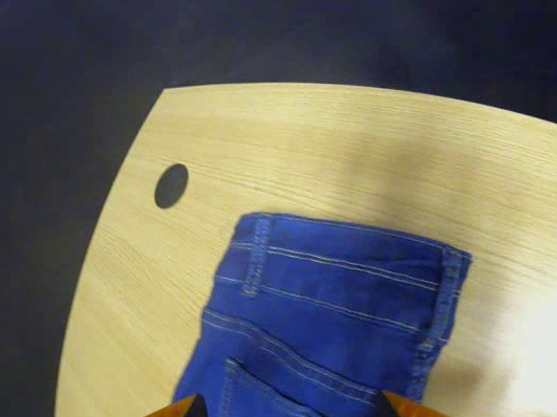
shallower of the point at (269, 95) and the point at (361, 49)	The point at (269, 95).
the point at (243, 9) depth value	371 mm.
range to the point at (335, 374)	164 mm.
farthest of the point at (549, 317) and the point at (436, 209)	The point at (436, 209).
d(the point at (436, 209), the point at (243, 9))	380 mm.
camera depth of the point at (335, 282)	191 mm.
